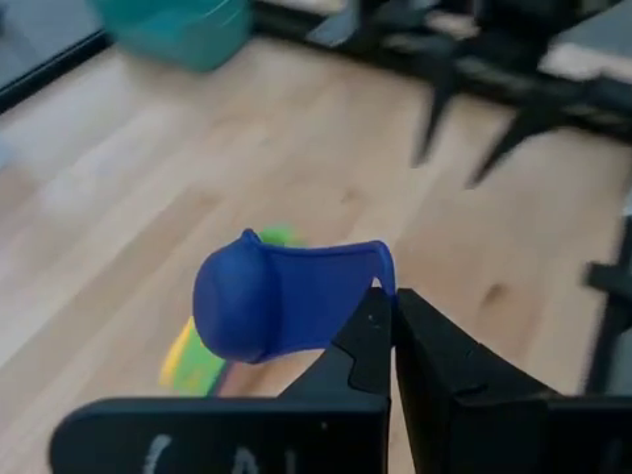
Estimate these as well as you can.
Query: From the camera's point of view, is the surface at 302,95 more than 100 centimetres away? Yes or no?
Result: No.
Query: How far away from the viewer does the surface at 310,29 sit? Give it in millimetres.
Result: 615
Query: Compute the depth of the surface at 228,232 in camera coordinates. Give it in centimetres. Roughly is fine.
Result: 43
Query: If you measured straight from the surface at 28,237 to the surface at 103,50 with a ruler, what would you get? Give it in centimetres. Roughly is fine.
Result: 34
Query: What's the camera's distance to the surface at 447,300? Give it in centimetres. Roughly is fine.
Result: 37
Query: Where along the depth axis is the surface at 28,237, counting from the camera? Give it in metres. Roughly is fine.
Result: 0.45
